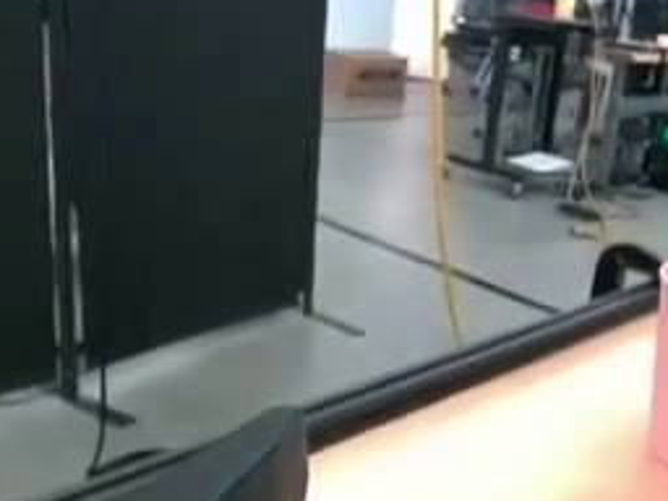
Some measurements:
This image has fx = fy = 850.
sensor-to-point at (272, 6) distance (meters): 2.57
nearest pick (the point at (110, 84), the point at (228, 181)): point at (110, 84)
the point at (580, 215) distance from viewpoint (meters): 4.39
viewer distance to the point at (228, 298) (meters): 2.80
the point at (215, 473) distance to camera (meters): 0.09
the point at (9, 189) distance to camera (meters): 2.18
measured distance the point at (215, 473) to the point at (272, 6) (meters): 2.59
